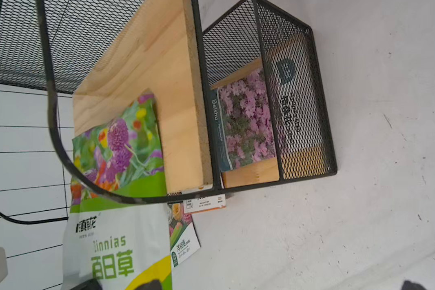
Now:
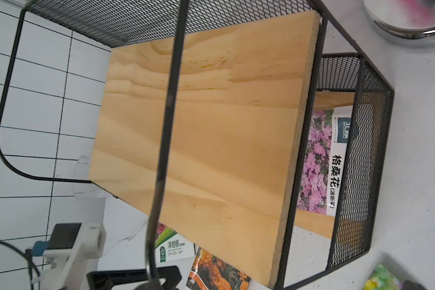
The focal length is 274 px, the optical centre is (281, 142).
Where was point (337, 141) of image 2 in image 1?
[281, 83]
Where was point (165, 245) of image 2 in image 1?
[175, 249]
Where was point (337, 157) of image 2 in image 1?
[284, 97]
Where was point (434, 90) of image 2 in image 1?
[348, 8]
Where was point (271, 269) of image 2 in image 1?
[203, 169]
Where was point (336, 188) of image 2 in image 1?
[290, 125]
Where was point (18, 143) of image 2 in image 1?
[29, 202]
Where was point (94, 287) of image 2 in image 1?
moved
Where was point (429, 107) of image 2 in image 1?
[348, 24]
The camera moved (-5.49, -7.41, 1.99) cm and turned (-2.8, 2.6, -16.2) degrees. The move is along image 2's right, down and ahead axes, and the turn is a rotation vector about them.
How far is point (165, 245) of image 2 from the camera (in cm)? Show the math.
Same point in image 1: (175, 249)
Lens distortion: small, but non-square pixels can throw off triangulation
Depth by eye ≈ 49.7 cm
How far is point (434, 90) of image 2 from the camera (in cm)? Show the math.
Same point in image 1: (348, 8)
Lens distortion: small, but non-square pixels can throw off triangulation
Depth by eye ≈ 26.3 cm
